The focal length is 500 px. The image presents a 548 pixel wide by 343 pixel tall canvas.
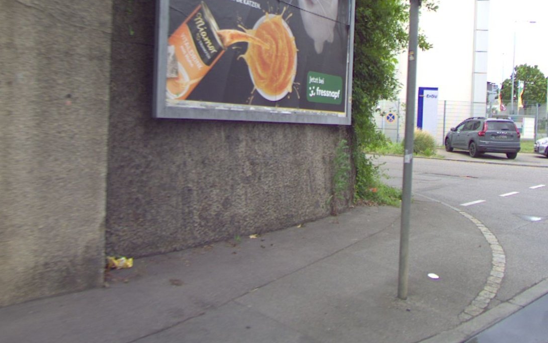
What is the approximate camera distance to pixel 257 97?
5762 millimetres

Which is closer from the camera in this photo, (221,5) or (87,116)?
(87,116)

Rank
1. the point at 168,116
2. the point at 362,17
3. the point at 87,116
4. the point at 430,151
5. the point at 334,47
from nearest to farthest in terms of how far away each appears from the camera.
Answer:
the point at 87,116
the point at 168,116
the point at 334,47
the point at 362,17
the point at 430,151

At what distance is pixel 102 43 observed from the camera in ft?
14.4

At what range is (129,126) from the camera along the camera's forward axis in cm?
461

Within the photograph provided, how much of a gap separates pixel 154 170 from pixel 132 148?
0.31 meters

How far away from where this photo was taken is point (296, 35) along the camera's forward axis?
634 centimetres

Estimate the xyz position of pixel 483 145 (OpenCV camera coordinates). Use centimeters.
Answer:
(838, -105, 2083)

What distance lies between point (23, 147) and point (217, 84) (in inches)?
92.4

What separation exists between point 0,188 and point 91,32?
1256 millimetres

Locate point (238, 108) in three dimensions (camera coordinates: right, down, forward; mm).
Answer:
(-393, -668, 5505)

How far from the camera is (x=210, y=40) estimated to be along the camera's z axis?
16.4 ft

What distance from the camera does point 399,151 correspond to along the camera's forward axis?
22.4 metres

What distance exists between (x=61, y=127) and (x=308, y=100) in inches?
148

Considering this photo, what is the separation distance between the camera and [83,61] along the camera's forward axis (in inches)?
140

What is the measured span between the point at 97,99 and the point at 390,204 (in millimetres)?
5438

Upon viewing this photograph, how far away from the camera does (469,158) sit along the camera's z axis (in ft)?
66.1

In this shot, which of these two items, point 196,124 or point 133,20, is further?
point 196,124

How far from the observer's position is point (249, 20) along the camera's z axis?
5.52 meters

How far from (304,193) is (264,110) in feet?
4.44

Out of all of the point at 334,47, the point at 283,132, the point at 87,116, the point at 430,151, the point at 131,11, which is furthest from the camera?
the point at 430,151

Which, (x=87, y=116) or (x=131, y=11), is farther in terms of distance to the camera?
(x=131, y=11)

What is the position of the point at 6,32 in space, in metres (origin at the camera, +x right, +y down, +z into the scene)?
(-1.78, -0.88, 3.14)
